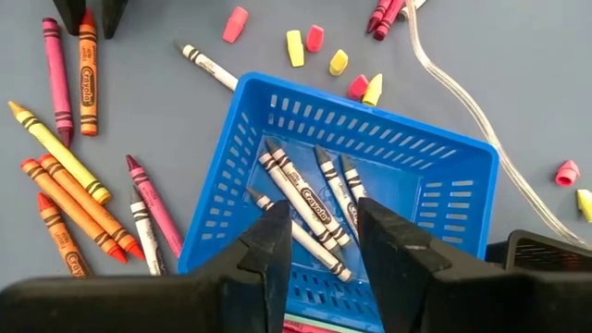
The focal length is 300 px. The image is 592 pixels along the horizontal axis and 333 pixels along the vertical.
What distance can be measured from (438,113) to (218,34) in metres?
0.177

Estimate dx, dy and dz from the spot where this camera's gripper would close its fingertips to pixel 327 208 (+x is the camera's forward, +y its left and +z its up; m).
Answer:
(0.101, -0.011, -0.011)

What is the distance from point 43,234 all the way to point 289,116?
17.5 cm

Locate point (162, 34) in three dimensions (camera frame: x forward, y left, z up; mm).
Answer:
(221, 98, 97)

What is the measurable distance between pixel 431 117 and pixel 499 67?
0.251ft

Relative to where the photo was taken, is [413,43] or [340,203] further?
[413,43]

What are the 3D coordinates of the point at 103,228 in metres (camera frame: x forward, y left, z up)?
(0.192, 0.123, -0.040)

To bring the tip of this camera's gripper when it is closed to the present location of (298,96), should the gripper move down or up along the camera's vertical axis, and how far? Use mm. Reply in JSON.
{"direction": "up", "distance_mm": 57}

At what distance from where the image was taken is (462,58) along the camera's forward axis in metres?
0.242

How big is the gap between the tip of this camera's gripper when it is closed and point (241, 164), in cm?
9.2

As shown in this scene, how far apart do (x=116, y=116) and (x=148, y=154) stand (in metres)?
0.036

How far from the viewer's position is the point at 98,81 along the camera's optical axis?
0.211 meters

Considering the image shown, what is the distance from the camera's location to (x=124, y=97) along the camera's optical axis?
21.1cm

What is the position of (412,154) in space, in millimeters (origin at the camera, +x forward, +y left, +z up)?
(197, -75, 8)

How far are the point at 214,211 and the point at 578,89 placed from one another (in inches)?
11.95

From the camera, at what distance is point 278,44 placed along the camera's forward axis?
228 millimetres

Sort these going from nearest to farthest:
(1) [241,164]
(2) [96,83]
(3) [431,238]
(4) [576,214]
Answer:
(3) [431,238], (1) [241,164], (2) [96,83], (4) [576,214]

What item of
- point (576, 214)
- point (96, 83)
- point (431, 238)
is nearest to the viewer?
point (431, 238)

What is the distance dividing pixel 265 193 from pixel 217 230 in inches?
1.82

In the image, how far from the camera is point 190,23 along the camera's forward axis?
224 millimetres

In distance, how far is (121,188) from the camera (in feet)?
0.660

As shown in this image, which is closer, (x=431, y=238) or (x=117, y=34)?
(x=431, y=238)

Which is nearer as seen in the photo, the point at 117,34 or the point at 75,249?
the point at 75,249

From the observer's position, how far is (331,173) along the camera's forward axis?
207 millimetres

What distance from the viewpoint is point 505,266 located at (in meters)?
0.162

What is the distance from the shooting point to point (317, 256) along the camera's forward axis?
0.198 m

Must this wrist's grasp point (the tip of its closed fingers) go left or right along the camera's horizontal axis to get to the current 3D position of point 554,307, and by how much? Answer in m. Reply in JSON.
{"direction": "right", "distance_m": 0.021}
